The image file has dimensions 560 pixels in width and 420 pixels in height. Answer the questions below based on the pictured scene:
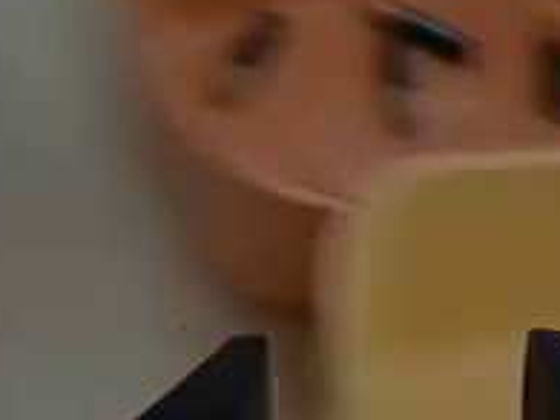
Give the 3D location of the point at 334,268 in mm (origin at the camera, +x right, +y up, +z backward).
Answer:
(11, -12, -192)

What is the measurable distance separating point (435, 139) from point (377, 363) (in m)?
0.092

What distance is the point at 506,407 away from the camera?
0.262 m

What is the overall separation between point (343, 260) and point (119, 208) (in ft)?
0.371

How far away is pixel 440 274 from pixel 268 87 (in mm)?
109

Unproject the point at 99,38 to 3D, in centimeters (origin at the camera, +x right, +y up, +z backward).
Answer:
(-6.3, 5.9, -32.6)

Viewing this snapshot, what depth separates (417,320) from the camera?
0.255 meters

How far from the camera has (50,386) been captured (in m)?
0.252

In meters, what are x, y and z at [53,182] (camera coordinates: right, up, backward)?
(-0.070, 0.008, -0.290)

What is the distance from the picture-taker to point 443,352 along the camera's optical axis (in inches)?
10.46

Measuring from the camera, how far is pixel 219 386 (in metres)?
0.089

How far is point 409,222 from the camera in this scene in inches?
8.60

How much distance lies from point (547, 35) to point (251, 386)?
0.973 ft

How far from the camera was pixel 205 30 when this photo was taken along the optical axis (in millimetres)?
327

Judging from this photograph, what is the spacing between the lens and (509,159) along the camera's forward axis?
0.708ft

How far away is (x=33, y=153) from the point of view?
29.5 centimetres
